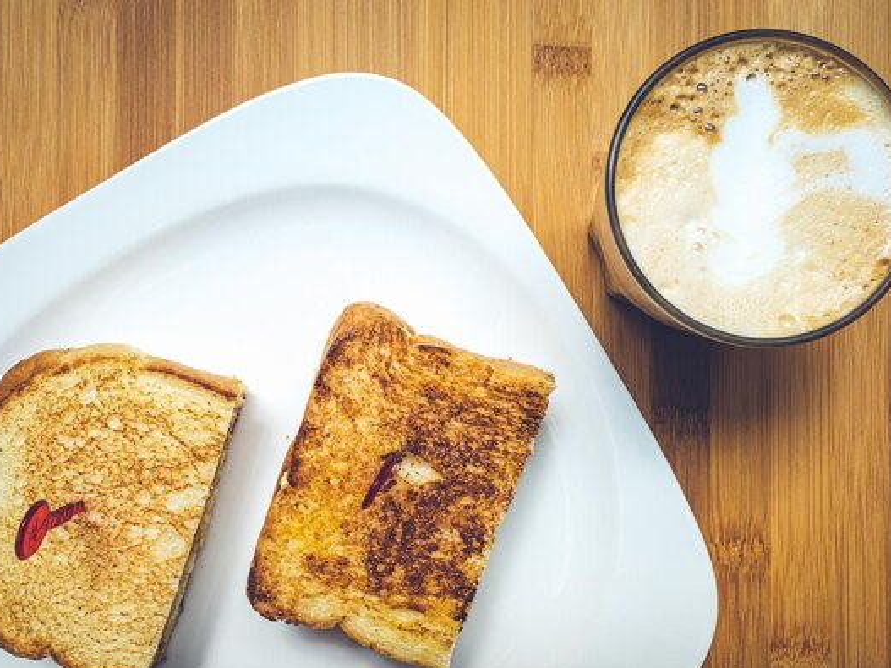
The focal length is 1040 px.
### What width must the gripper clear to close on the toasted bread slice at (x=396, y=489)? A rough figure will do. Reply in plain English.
roughly 7 cm

